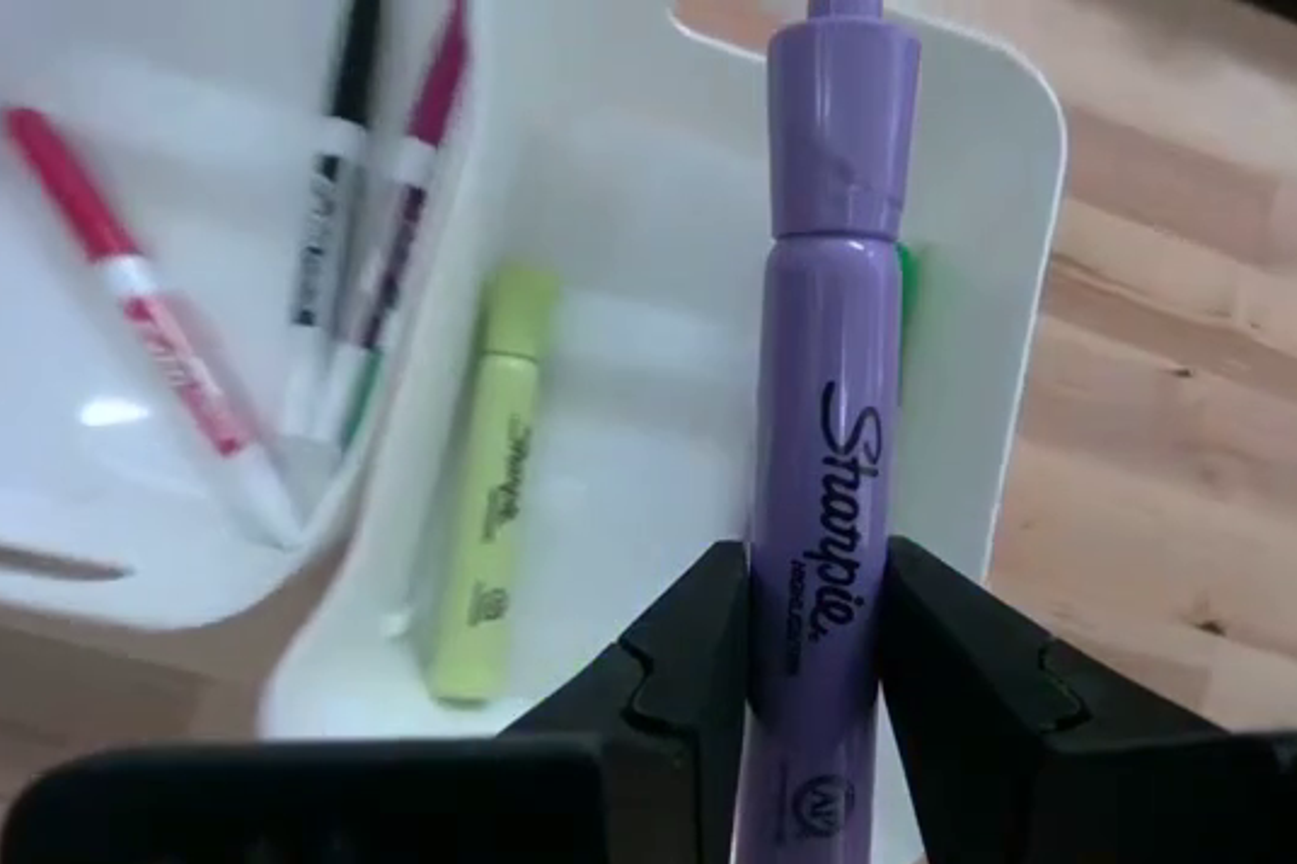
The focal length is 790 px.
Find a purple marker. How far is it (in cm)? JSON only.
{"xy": [831, 364], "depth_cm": 8.8}
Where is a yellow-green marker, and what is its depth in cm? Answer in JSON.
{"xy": [492, 485], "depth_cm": 21.5}
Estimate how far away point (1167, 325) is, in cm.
27.9
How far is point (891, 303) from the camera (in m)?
0.090
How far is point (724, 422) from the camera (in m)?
0.242
